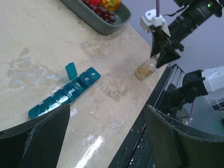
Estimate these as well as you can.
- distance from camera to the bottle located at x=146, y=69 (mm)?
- 469 mm.
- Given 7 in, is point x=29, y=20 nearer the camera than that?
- no
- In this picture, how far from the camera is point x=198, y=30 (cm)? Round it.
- It's roughly 62 cm from the lens.
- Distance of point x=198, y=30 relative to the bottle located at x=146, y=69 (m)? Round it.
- I get 0.37 m.
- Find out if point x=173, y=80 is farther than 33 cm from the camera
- yes
